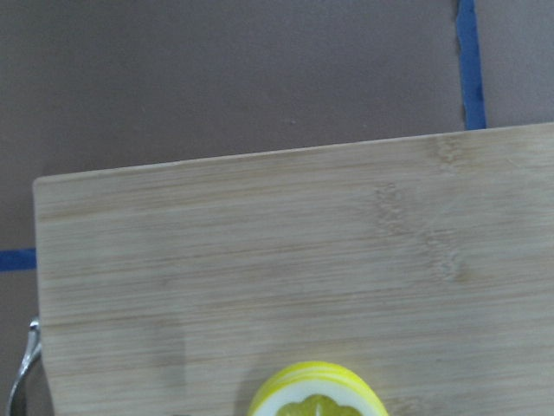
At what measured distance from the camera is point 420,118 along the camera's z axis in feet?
0.649

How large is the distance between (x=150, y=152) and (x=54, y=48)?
0.072m

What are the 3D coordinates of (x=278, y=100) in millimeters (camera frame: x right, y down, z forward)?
(0, -53, 200)

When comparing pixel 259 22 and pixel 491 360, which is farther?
pixel 259 22

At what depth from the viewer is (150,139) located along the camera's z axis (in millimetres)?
200

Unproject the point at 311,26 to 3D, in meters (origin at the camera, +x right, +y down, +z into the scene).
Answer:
(0.017, -0.090, 0.200)

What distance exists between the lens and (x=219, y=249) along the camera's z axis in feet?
0.603

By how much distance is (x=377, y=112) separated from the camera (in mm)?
198

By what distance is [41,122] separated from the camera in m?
0.199

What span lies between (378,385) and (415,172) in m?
0.098

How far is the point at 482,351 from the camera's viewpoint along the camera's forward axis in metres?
0.180

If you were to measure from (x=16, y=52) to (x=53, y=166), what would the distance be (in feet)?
0.201

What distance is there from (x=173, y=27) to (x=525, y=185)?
185 millimetres

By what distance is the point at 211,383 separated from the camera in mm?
181

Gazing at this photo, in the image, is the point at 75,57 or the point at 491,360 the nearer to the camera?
the point at 491,360

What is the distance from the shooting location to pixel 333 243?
0.183 m

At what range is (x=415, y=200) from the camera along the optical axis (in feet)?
0.601

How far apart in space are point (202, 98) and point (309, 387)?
14.2 centimetres

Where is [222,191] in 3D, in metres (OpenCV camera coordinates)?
(-0.025, -0.007, 0.185)
